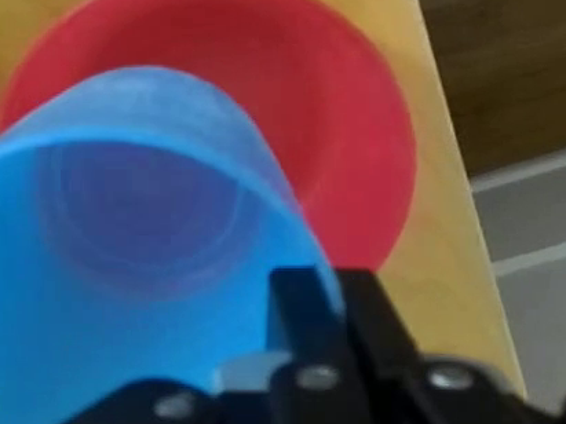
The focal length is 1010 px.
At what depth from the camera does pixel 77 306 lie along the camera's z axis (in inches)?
8.45

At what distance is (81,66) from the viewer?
0.938 feet

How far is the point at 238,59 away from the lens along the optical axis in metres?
0.31

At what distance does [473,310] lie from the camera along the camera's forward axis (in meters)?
0.37

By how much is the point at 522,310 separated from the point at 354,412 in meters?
0.88

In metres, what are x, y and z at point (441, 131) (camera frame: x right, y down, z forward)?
(0.049, -0.026, 0.335)

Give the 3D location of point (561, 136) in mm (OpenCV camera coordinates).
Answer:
(305, -83, 1192)

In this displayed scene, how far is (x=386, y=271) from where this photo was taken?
35.7 centimetres

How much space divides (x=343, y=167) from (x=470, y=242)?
6.5 cm

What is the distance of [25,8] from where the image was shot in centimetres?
30.3

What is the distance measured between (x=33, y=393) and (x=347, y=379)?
81 mm

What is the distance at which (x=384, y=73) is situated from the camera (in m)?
0.28

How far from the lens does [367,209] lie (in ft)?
1.00

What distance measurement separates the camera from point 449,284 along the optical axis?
0.36 metres

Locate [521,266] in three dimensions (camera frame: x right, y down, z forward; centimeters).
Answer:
(22.8, 5.4, 103.1)
